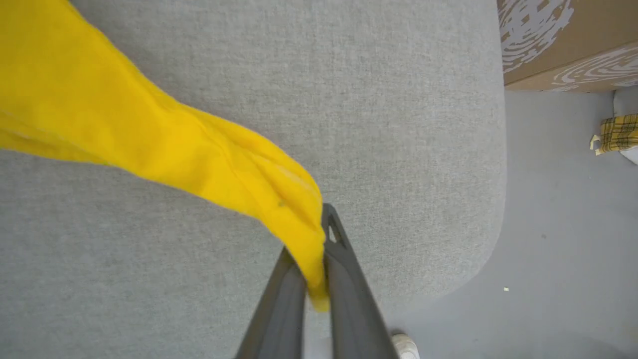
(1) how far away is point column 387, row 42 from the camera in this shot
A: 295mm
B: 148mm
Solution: B
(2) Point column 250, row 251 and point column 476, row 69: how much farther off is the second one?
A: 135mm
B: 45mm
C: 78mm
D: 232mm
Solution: B
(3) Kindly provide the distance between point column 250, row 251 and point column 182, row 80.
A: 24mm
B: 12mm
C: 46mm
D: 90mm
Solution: D
